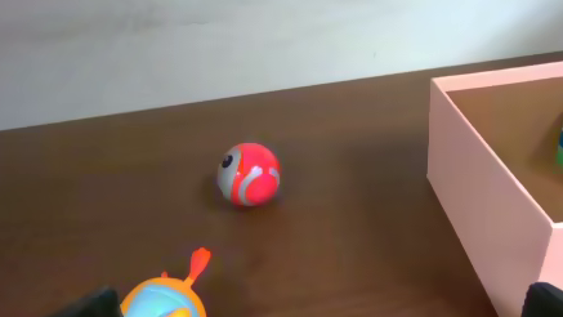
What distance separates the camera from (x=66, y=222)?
0.441 meters

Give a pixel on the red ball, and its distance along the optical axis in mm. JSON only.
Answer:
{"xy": [248, 174], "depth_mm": 381}

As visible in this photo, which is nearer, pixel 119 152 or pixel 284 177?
pixel 284 177

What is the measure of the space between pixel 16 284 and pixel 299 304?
248 mm

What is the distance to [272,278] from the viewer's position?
12.92 inches

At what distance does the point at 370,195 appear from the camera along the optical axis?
39.2 centimetres

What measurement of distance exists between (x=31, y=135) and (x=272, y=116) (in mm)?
354

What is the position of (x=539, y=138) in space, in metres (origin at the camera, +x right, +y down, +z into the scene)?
(0.237, -0.018, 0.359)

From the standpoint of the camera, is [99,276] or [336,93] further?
[336,93]

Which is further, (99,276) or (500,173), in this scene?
(99,276)

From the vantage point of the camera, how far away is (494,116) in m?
0.345

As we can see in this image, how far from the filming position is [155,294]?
10.39 inches

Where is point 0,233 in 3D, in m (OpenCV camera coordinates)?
(-0.275, 0.075, 0.444)

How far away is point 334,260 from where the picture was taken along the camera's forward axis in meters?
0.331

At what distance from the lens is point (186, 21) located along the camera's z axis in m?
0.579

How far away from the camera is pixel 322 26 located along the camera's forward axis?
58.4 centimetres

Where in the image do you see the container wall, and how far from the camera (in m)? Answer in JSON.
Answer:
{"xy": [495, 223], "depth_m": 0.251}

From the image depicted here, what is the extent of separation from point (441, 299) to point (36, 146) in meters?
0.561

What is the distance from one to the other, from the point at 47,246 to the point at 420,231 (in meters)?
0.343
